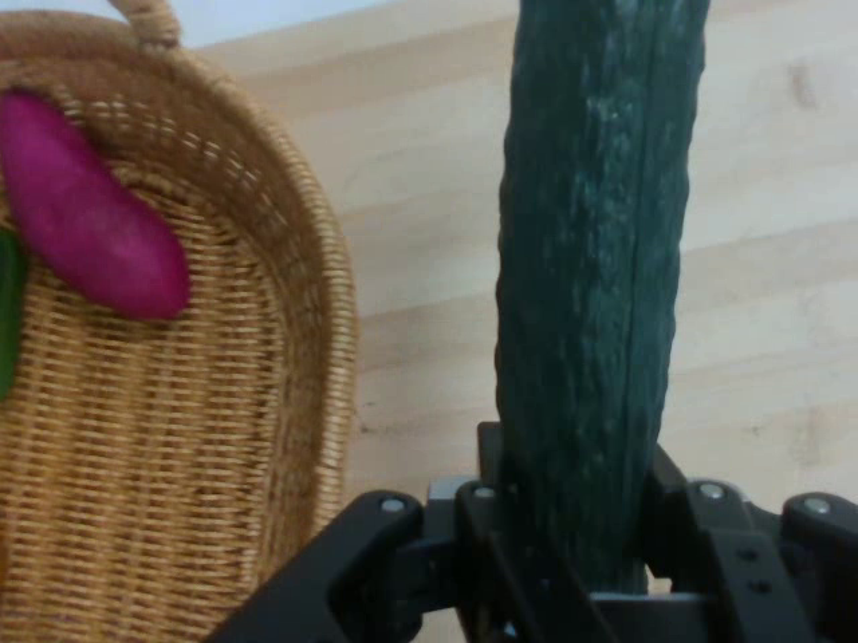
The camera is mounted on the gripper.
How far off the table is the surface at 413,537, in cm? Approximately 21.4 centimeters.
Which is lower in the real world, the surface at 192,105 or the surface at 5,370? The surface at 5,370.
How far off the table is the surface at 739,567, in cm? Approximately 23.8 centimeters.
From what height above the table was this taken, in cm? Approximately 34.8 centimeters.
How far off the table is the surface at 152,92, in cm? Approximately 4.9 centimeters.
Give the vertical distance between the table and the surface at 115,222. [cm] Approximately 4.8 centimeters.
